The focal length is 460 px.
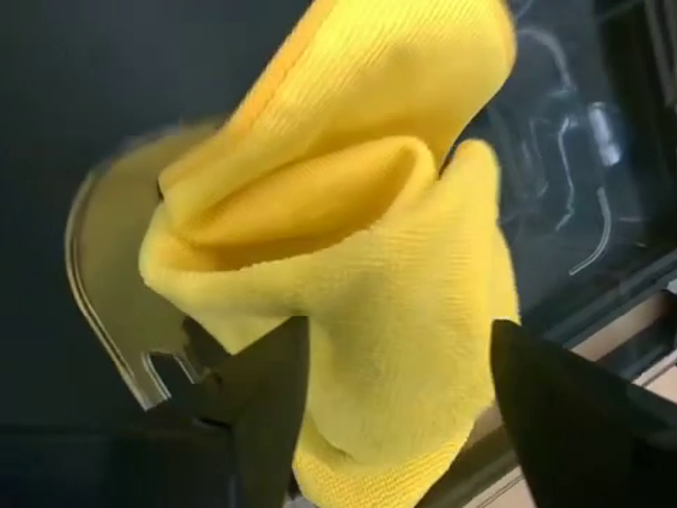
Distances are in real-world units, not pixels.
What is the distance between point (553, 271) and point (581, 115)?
0.302 ft

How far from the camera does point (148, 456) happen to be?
0.128 ft

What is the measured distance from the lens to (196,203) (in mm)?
110

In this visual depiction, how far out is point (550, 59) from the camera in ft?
0.805

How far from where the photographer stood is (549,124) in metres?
0.250

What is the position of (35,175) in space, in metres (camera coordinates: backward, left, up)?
(-0.190, 0.122, 0.032)

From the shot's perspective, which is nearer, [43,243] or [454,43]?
[454,43]

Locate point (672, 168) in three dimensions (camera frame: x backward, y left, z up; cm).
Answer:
(-26.8, -20.6, 5.3)

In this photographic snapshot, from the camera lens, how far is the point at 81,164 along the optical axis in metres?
0.193

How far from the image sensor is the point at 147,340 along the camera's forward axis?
208 mm

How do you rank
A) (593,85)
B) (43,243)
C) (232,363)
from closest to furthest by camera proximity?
(232,363)
(43,243)
(593,85)

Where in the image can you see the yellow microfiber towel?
[360, 242]

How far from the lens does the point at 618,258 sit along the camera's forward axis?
0.897ft

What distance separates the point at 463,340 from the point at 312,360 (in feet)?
0.123

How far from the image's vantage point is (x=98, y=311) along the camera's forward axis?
0.662 feet

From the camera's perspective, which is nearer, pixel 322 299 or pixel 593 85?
pixel 322 299

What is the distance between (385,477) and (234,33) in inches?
7.32

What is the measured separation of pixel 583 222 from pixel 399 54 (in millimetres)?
215
